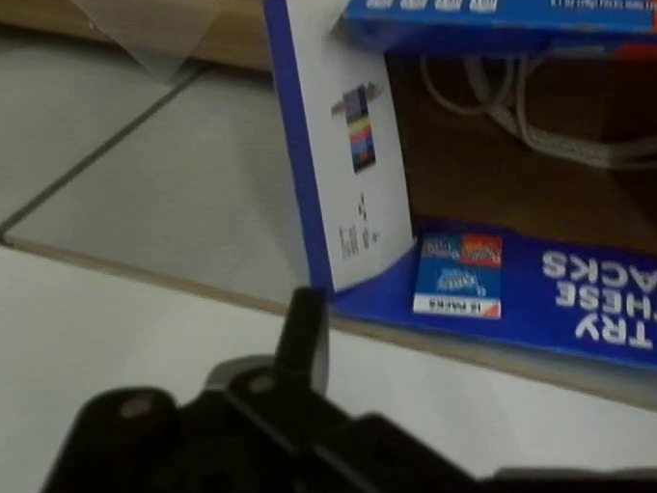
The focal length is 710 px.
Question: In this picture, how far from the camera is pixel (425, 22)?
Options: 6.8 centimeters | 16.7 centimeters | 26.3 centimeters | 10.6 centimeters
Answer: 26.3 centimeters

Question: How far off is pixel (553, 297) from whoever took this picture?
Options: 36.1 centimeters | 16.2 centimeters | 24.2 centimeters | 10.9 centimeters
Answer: 36.1 centimeters

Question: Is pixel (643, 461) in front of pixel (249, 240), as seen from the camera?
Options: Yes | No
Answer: Yes

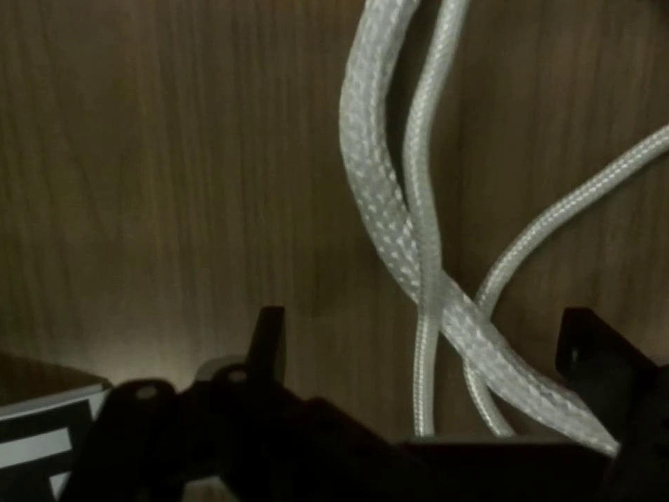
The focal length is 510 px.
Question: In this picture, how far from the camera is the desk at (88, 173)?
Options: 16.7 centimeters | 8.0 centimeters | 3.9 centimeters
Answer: 16.7 centimeters

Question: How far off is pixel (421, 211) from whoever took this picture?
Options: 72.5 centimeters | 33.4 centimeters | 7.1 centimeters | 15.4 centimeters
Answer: 15.4 centimeters

